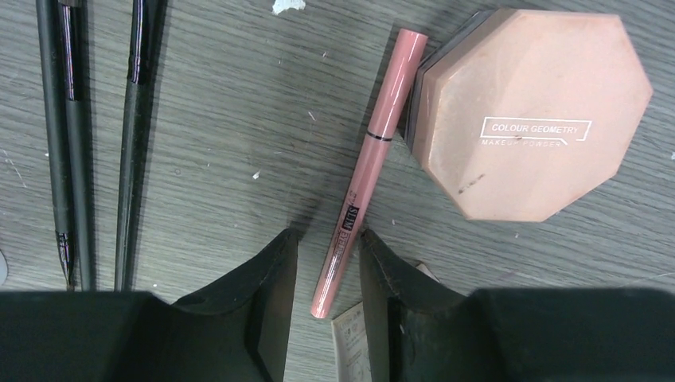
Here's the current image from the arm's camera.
(1) camera distance: the point at (482, 208) less than the point at (134, 227)? True or false?
Solution: True.
(2) camera distance: the point at (274, 172) less than the point at (515, 147)? True or false?
Solution: False.
(3) What depth would a depth sensor at the camera report for the point at (193, 38)? Reply in plain English.
Solution: Looks like 11.5 cm.
(4) How far is the point at (228, 97) from me, looking through this camera? Reply in plain English.
Solution: 12.4 cm.
(5) Range to the point at (177, 98)? Reply in plain English.
Solution: I'd say 12.4 cm.
